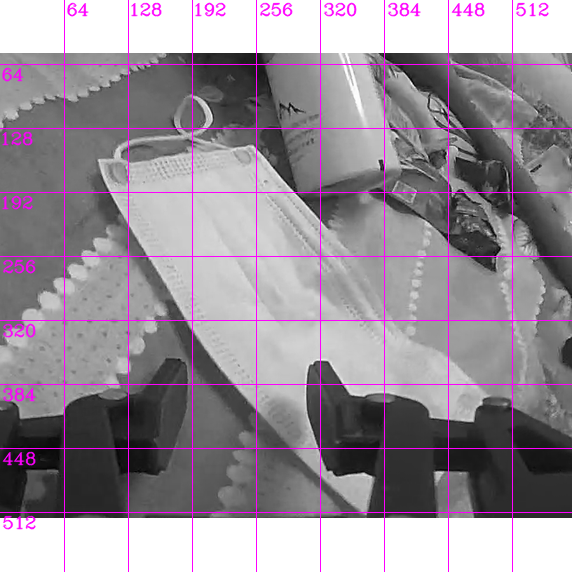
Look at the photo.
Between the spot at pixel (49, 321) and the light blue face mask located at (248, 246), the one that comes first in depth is the spot at pixel (49, 321).
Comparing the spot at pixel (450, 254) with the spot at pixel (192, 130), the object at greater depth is the spot at pixel (450, 254).
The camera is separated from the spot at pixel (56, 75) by 24 centimetres.
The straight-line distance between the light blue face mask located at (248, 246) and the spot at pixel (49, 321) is 10 centimetres.
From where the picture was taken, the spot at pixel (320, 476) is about 17 centimetres away.
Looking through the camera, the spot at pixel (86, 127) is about 23 centimetres away.
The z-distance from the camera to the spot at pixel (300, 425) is 18 centimetres.
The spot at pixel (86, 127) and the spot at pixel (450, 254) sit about 24 centimetres from each other.
